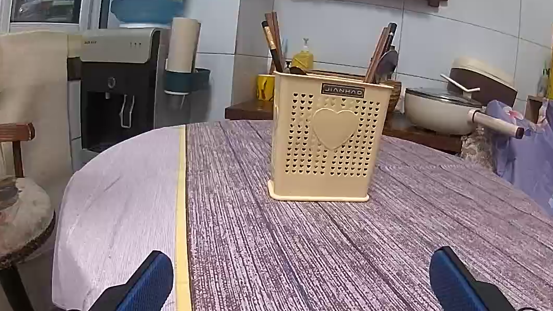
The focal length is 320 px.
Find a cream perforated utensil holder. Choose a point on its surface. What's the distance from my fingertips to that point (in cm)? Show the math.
Where the fingertips would meet: pixel (300, 243), depth: about 13.1 cm
Cream perforated utensil holder: pixel (327, 122), depth: about 37.3 cm
Forward = object depth - fingertip depth = 37.3 - 13.1 = 24.2 cm
Right of the fingertips: about 3.1 cm
Down from the fingertips: about -8.0 cm
Distance = sqrt(forward^2 + right^2 + down^2) = sqrt(24.2^2 + 3.1^2 + (-8.0)^2) = 25.7 cm
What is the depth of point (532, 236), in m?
0.345
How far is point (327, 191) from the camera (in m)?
0.407
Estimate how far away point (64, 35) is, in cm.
77.6
